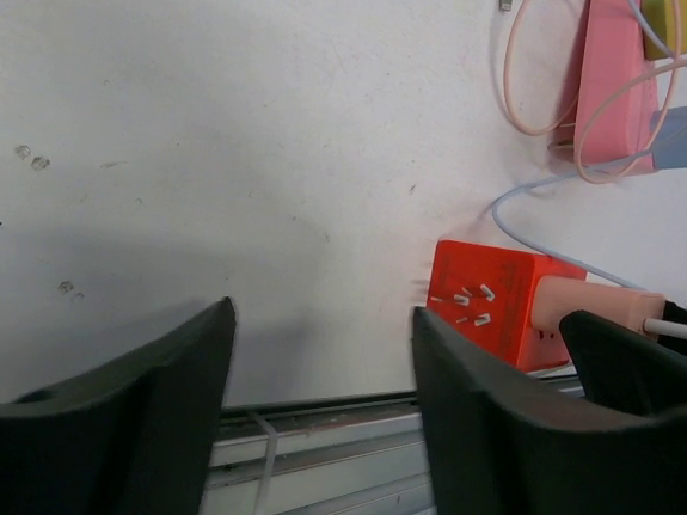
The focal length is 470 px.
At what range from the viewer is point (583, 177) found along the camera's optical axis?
321 millimetres

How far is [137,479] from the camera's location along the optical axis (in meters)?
0.082

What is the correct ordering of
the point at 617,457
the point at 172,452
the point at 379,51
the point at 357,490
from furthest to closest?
the point at 357,490 > the point at 379,51 > the point at 172,452 > the point at 617,457

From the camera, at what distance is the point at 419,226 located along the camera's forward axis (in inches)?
9.79

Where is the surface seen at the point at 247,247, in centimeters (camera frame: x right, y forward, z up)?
(-3.8, 18.6, 0.4)

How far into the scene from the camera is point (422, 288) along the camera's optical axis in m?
0.258

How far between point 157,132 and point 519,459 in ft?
0.481

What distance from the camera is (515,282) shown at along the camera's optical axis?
0.730ft

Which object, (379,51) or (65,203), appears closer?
(65,203)

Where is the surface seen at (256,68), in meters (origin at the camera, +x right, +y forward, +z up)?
(-0.033, 0.177, 0.072)

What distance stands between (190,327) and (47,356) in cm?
6.3

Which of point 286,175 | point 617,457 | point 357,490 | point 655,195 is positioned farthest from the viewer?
point 655,195

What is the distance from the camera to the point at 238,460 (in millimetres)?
196

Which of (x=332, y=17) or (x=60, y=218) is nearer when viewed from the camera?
(x=60, y=218)

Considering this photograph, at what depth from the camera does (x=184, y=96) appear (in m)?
0.161

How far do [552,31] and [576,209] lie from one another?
0.132 metres

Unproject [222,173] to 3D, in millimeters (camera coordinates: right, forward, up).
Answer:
(-45, 175, 31)

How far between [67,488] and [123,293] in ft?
0.344

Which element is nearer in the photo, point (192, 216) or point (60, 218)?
point (60, 218)

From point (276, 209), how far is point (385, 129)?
0.070m

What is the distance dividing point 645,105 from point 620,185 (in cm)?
10.3

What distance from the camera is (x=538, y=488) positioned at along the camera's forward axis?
0.187ft

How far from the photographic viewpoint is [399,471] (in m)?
0.267
